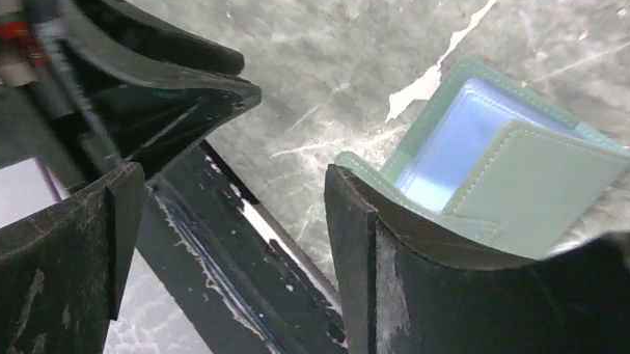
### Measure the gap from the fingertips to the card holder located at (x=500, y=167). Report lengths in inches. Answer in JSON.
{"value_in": 3.8}

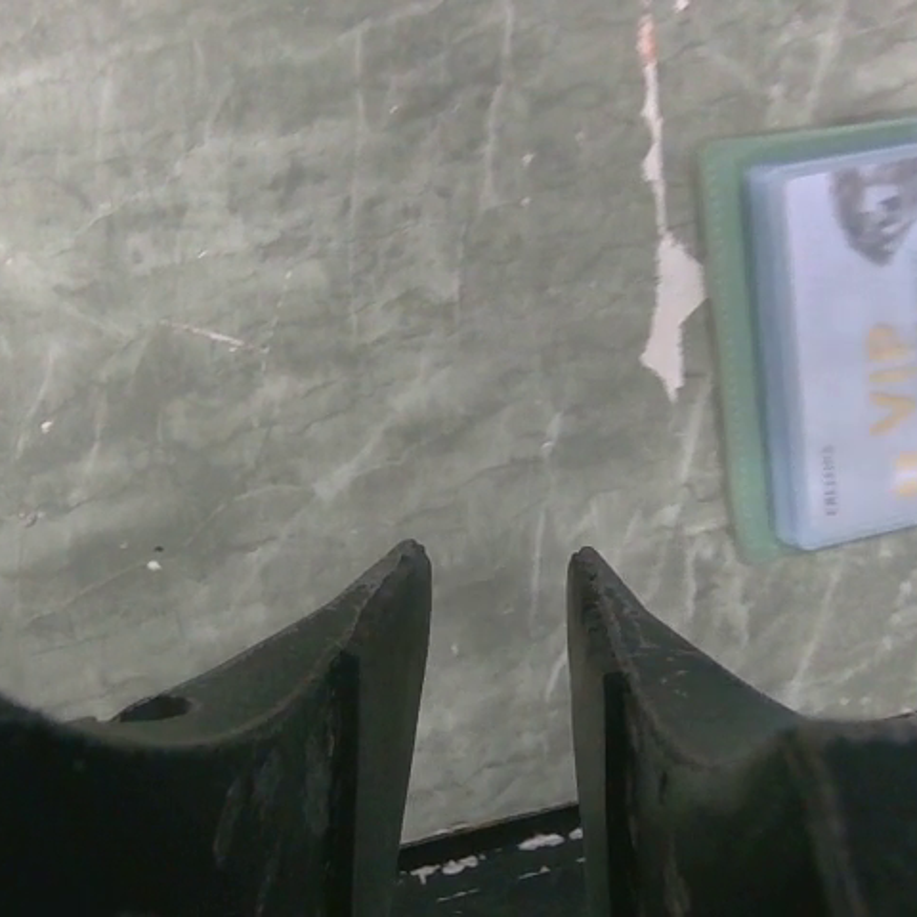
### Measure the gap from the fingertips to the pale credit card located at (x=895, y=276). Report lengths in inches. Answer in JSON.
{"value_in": 4.7}

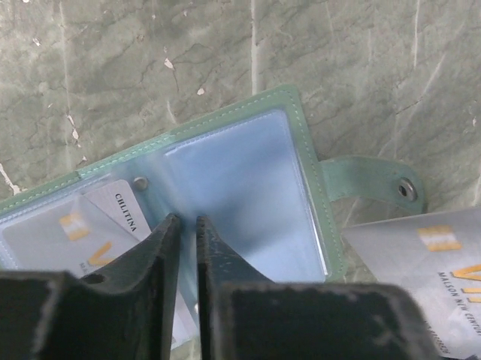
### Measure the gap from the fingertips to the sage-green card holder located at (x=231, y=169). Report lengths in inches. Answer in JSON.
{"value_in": 1.2}

